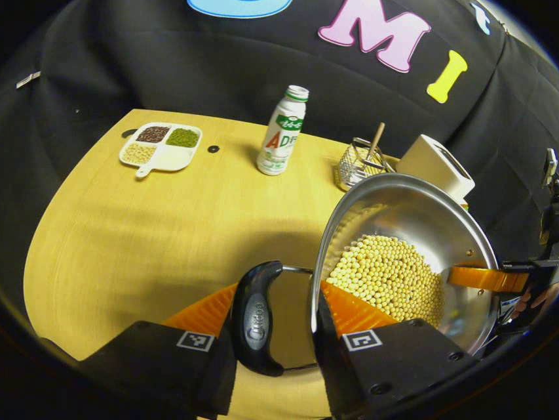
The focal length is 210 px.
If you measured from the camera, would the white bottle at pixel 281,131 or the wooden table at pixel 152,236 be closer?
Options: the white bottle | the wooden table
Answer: the wooden table
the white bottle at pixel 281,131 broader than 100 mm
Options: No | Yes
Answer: No
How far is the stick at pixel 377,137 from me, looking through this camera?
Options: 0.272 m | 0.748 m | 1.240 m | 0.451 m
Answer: 0.451 m
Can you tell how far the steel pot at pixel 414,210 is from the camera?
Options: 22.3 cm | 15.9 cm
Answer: 22.3 cm
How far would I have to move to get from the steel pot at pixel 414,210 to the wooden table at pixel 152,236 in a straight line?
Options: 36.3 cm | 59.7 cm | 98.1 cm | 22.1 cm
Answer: 36.3 cm
